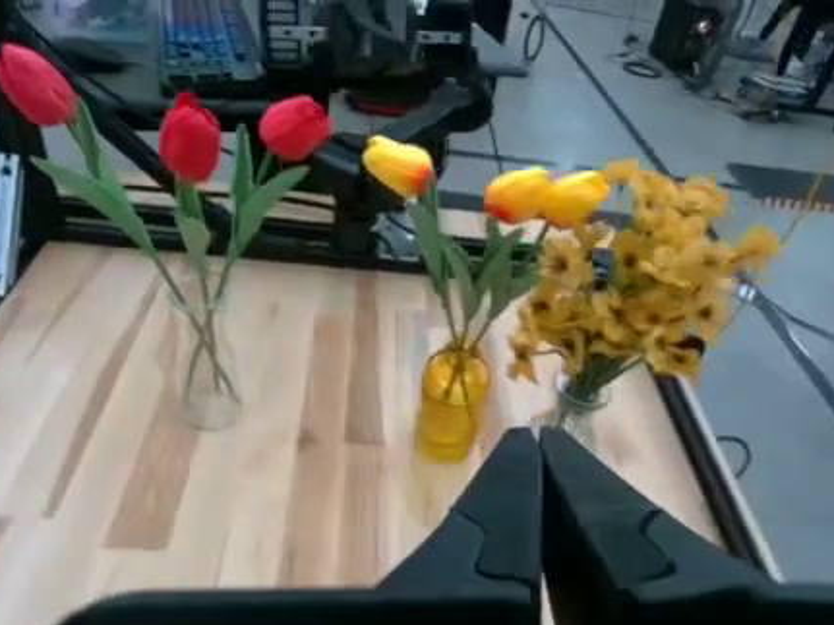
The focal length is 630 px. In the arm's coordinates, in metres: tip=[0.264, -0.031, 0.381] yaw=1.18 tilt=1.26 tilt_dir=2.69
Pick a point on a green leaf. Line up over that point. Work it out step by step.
Green leaf: at (70, 180)
Spot straight below the gripper: below the image
Gap right in the image: about -0.262 m
Gap up in the image: about 0.323 m
Image right, in the arm's axes = (cos(yaw), sin(yaw)) = (cos(1.18), sin(1.18)) = (0.381, 0.925)
Image up, in the arm's axes = (-sin(yaw), cos(yaw)) = (-0.925, 0.381)
Move = gap right * image right + gap up * image up = -0.262 * (0.381, 0.925) + 0.323 * (-0.925, 0.381) = (-0.399, -0.119) m
Target = tip + move = (0.264, -0.031) + (-0.399, -0.119) = (-0.135, -0.150) m
Length of the move = sqrt((-0.399)^2 + (-0.119)^2) = 0.416 m
Already lined up (within 0.02 m)? 0.416 >= 0.02, so no
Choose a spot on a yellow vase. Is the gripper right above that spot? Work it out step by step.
Yellow vase: at (457, 370)
Spot straight below the gripper: below the image
Gap right in the image: about 0.027 m
Gap up in the image: about 0.350 m
Image right, in the arm's axes = (cos(yaw), sin(yaw)) = (cos(1.18), sin(1.18)) = (0.381, 0.925)
Image up, in the arm's axes = (-sin(yaw), cos(yaw)) = (-0.925, 0.381)
Move = gap right * image right + gap up * image up = 0.027 * (0.381, 0.925) + 0.350 * (-0.925, 0.381) = (-0.313, 0.158) m
Target = tip + move = (0.264, -0.031) + (-0.313, 0.158) = (-0.049, 0.127) m
Length of the move = sqrt((-0.313)^2 + 0.158^2) = 0.351 m
Lined up (within 0.02 m)? 0.351 >= 0.02, so no
